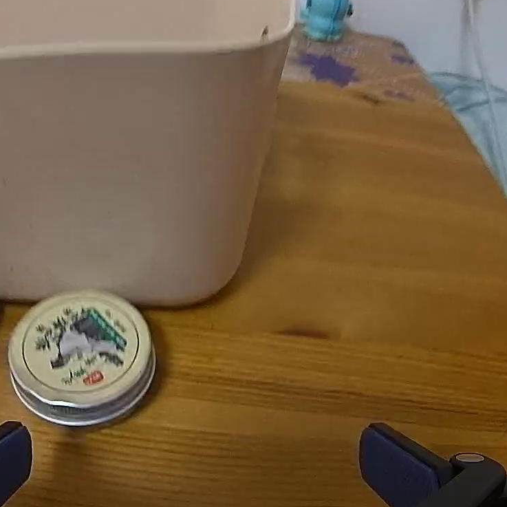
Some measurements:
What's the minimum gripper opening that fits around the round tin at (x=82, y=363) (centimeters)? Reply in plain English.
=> In reality, the round tin at (x=82, y=363) is 5.2 centimeters wide.
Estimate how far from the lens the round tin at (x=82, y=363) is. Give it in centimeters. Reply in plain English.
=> The distance between the lens and the round tin at (x=82, y=363) is 17.6 centimeters.
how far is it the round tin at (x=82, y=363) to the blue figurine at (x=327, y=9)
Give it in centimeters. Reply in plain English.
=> Between the round tin at (x=82, y=363) and the blue figurine at (x=327, y=9), the distance is 47.0 centimeters.
